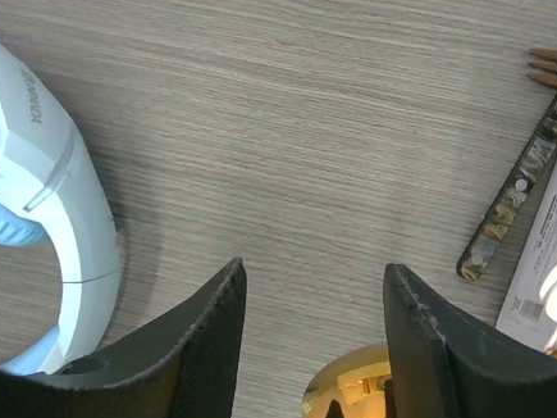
Tell me the distance from the camera to the spot at 357,230. [mm] Number only.
270
Would you say the spot at 410,81 sits under 150 mm away from the camera? Answer yes or no.
no
What depth does the camera see the spot at 452,255 at in mm? Number only.
261
In this photo, does the spot at 400,86 lie less than 200 mm from the point the shot was taken from? Answer yes or no.
no
